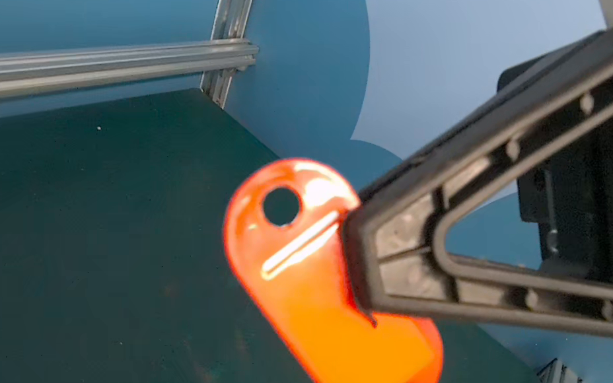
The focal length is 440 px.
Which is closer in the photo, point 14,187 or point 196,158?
point 14,187

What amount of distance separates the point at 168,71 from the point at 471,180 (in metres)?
0.643

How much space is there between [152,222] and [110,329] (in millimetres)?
138

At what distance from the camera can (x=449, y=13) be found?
0.571 metres

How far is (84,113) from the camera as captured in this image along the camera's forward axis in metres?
0.657

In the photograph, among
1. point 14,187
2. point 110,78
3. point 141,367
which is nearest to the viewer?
point 141,367

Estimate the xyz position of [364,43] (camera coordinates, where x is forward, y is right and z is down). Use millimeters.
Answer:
(652, 89, -195)

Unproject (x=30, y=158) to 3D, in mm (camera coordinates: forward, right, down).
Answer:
(570, -296, -31)

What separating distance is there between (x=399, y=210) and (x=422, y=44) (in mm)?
576

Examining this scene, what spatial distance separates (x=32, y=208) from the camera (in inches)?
20.42

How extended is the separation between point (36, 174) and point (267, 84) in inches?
13.63

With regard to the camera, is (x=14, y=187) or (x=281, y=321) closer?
(x=281, y=321)

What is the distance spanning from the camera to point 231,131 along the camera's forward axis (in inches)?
29.28

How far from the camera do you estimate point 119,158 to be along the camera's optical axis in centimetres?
61.6

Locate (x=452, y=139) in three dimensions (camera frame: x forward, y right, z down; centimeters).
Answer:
(8.6, 3.0, -0.9)

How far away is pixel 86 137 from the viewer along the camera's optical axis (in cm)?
62.4

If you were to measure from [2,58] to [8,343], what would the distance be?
0.912 feet

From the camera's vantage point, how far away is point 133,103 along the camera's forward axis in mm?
705

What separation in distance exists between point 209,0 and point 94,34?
168 millimetres

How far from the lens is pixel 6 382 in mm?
391

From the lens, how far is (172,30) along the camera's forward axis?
69.3 centimetres

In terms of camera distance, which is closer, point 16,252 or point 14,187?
point 16,252

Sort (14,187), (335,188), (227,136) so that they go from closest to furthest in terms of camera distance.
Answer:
(335,188), (14,187), (227,136)
